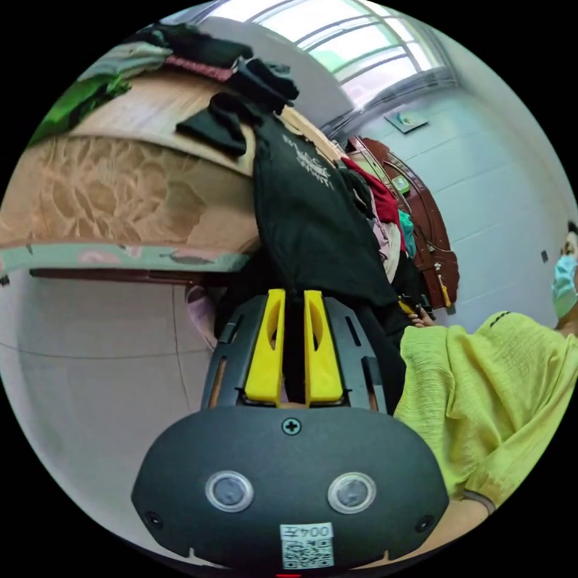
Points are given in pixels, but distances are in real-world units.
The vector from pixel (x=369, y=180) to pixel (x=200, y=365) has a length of 166.7 cm.
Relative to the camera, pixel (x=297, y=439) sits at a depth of 4.3 cm.
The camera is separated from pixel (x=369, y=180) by 108.3 cm.
